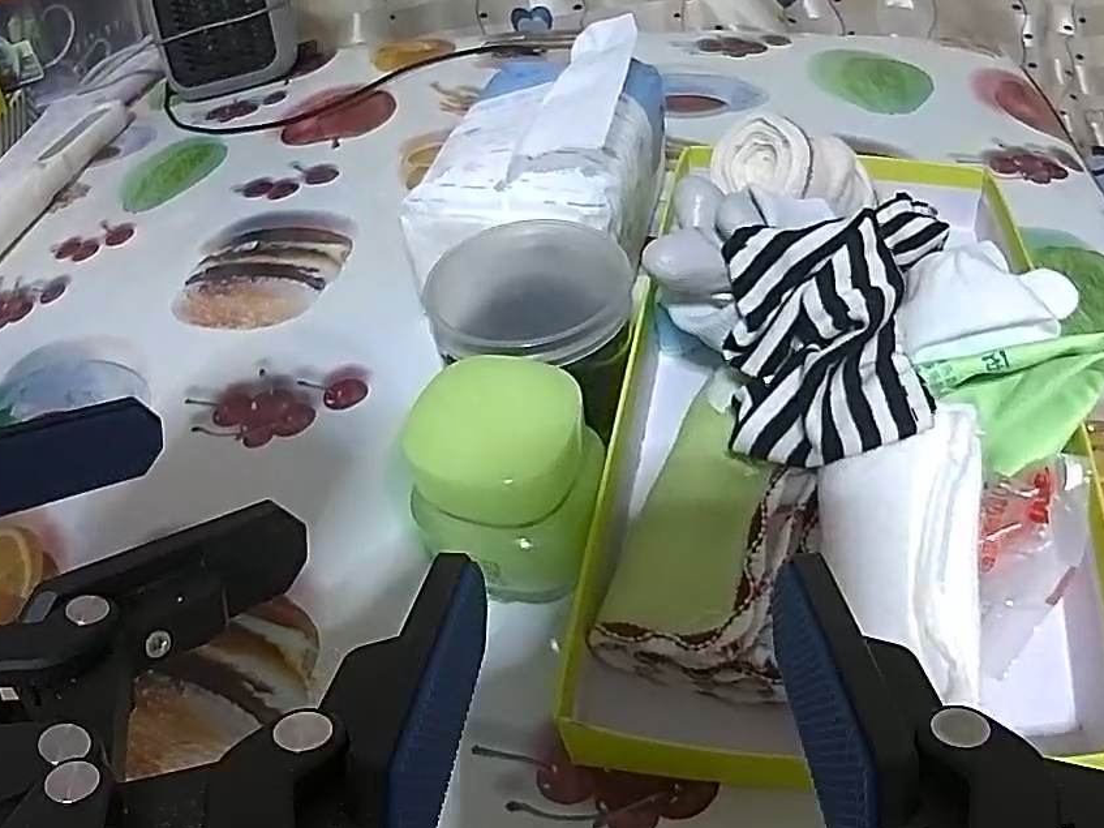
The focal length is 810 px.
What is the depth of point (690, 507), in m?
0.223
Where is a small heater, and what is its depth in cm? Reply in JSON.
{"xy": [224, 9], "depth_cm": 52.3}
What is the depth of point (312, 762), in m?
0.072
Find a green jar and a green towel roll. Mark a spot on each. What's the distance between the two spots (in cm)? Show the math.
Green jar: at (495, 479), depth ≈ 20.2 cm
Green towel roll: at (694, 518), depth ≈ 21.9 cm
Offset across the image ≈ 5.4 cm
Depth offset = 21.9 - 20.2 = 1.7 cm
Total distance = √(offset across the image² + depth offset²) = √(5.4² + 1.7²) = 5.7 cm
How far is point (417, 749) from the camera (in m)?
0.081
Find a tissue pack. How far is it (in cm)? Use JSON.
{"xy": [535, 164], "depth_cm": 29.2}
